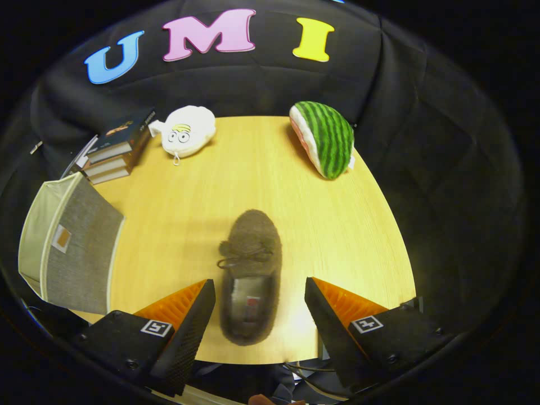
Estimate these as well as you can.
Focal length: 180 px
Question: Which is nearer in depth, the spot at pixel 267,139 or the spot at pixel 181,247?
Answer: the spot at pixel 181,247

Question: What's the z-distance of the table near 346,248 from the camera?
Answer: 31.3 cm

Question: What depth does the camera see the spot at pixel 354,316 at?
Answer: 7.5 cm

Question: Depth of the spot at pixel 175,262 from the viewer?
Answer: 28.1 cm

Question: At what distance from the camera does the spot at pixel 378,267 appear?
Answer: 28.7 cm

